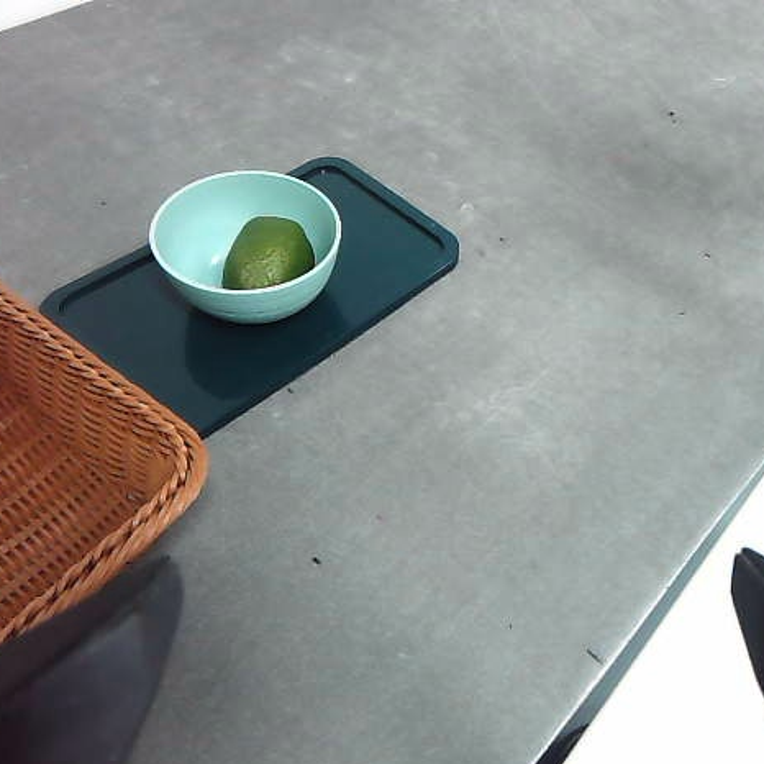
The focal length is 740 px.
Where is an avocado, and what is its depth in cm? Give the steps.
Position in the image: (269, 250)
Edges: (228, 253), (312, 253)
Apparent size = 312 − 228 = 84 px
Actual size ≈ 5.6 cm
Distance = focal length × actual size / apparent size = 740 × 5.6 / 84 = 49.3 cm
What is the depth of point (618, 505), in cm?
45.2
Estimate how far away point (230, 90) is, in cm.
69.0
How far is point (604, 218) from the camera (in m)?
0.617
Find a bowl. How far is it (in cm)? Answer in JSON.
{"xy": [194, 220], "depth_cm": 51.7}
